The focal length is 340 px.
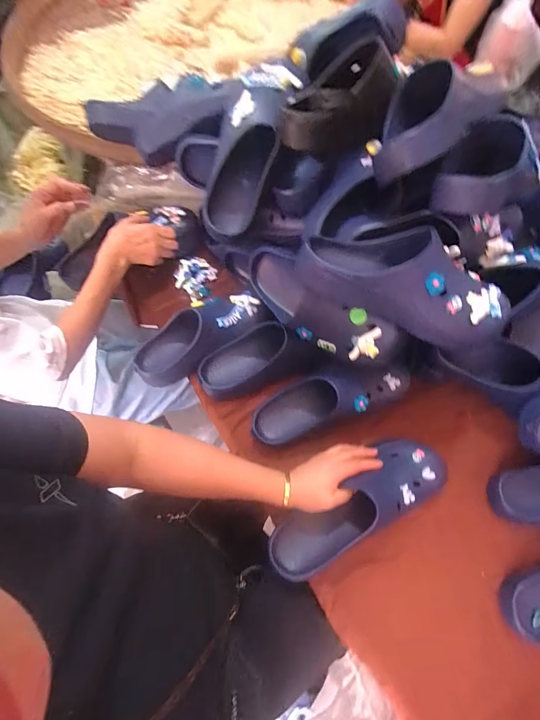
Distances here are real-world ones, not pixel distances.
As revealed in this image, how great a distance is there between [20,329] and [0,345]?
34 millimetres

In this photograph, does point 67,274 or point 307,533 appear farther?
point 67,274

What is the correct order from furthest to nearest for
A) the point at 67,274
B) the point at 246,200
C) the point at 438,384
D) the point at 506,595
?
the point at 67,274
the point at 246,200
the point at 438,384
the point at 506,595

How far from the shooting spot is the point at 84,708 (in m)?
0.186

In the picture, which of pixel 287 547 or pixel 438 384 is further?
pixel 438 384

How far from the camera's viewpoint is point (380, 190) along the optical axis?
558mm

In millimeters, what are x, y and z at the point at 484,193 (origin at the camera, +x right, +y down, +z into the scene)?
(289, -217, 453)

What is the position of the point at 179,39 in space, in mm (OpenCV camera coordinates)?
(-261, -968, 1209)

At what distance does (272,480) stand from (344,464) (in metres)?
0.107

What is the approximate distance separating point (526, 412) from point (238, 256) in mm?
598

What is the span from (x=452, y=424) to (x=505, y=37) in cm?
93.5

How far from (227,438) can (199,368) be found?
13.7 centimetres

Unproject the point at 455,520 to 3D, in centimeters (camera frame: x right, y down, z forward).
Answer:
(30.0, 26.1, 48.9)

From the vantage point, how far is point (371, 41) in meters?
0.529

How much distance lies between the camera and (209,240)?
30.83 inches

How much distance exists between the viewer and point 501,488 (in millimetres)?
479

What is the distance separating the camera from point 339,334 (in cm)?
54.6

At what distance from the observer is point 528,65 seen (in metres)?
0.899

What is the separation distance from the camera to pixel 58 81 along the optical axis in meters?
1.248

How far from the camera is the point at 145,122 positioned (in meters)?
0.799

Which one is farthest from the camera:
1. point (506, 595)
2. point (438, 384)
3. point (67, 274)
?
point (67, 274)

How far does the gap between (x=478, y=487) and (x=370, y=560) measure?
22.2cm

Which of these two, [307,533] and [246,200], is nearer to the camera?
[307,533]
